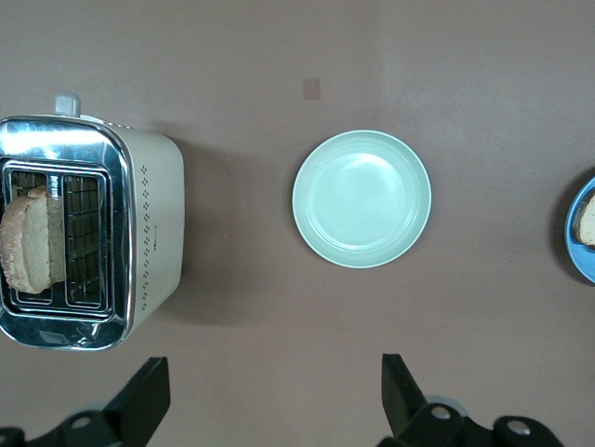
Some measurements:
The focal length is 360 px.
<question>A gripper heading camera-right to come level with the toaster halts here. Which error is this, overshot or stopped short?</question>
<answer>Overshot</answer>
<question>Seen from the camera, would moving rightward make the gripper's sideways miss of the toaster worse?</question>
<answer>Yes</answer>
